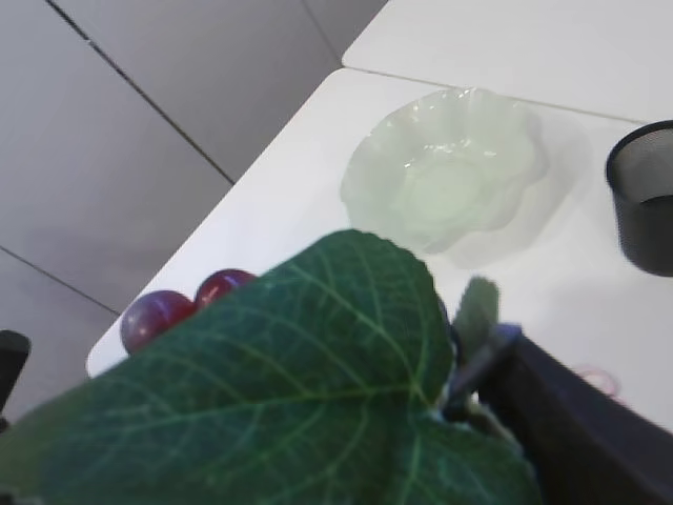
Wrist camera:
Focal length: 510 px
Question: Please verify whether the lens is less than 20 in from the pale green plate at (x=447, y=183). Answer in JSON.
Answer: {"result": false}

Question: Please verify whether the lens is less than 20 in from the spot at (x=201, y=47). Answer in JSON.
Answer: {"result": false}

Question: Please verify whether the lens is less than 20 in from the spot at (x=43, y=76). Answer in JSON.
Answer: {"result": false}

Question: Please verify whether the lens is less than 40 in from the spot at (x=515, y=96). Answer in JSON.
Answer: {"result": true}

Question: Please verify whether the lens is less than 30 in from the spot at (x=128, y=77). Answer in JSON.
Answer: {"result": false}

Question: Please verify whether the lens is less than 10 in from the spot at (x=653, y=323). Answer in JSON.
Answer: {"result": false}

